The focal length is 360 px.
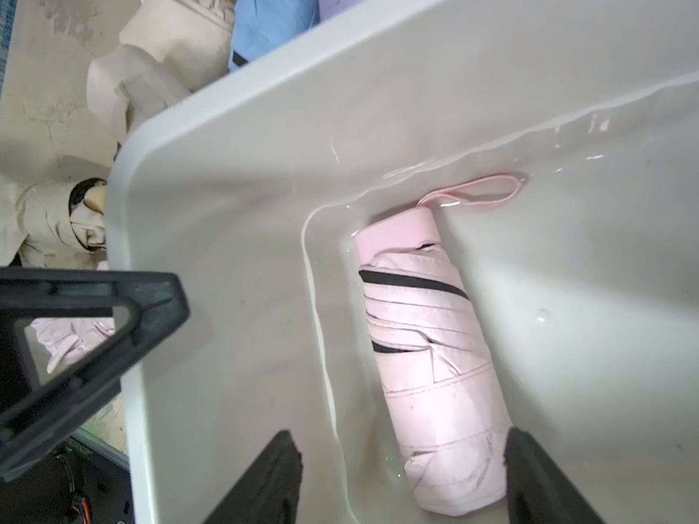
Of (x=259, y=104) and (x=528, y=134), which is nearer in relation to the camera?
(x=259, y=104)

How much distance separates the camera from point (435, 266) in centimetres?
20.6

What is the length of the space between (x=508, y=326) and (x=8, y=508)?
0.424 meters

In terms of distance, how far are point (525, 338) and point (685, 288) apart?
0.087 m

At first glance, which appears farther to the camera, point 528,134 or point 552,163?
point 552,163

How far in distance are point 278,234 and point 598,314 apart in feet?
0.609

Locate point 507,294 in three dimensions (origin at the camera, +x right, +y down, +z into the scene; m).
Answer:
(0.098, 0.018, 0.214)

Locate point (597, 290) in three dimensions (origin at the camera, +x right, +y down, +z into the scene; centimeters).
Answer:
(14.2, 1.5, 19.1)

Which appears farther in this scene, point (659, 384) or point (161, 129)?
point (659, 384)

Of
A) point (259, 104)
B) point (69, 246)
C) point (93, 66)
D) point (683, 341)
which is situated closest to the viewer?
point (259, 104)

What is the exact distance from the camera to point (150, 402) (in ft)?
0.476

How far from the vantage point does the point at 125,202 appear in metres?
0.150

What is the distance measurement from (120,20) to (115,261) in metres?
0.376

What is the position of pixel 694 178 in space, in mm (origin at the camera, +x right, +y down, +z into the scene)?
(186, -42, 169)

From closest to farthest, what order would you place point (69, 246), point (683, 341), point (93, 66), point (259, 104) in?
point (259, 104) → point (683, 341) → point (93, 66) → point (69, 246)

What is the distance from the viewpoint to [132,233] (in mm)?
151

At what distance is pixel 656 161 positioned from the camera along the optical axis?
0.177 meters

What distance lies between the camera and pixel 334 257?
0.776 feet

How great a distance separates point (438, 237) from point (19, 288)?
18.3 centimetres

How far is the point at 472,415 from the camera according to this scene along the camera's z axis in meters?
0.185

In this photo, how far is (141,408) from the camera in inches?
5.66

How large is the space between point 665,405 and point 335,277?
0.197 meters

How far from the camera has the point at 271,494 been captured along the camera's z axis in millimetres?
81
